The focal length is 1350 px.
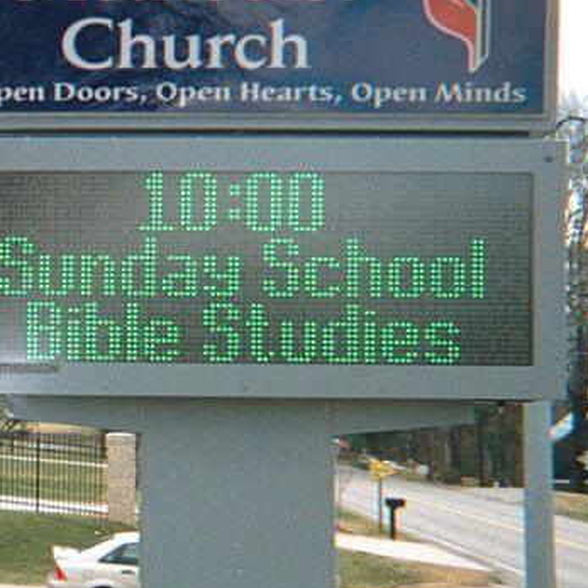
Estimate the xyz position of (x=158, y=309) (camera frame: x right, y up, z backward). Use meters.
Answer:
(-0.50, -0.06, -4.96)

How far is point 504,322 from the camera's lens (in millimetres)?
4998

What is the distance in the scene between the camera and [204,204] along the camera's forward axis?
5009 mm

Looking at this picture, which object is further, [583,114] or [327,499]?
[583,114]

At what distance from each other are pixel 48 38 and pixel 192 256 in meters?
1.08

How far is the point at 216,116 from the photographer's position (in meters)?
5.23

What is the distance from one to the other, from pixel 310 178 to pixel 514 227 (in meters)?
0.77

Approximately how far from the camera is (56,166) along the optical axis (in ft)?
16.4

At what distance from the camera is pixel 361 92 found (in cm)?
526

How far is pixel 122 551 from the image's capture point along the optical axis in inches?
758

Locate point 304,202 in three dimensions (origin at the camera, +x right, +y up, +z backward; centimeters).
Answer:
(4, 34, -500)

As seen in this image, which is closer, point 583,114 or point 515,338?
point 515,338

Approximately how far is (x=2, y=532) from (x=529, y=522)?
16.4 metres

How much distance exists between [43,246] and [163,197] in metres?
0.48

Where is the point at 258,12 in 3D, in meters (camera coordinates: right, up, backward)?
(-0.14, 1.08, -5.23)

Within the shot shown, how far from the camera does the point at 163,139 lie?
506 centimetres

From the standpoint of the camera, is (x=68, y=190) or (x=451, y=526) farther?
(x=451, y=526)

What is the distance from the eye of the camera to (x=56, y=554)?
19.6m

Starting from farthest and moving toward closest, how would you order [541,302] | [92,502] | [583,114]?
[92,502], [583,114], [541,302]

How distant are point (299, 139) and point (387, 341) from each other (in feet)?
2.68

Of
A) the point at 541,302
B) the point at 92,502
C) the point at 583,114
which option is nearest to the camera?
the point at 541,302

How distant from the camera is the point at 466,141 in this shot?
5.08 meters

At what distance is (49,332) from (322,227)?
1072 mm
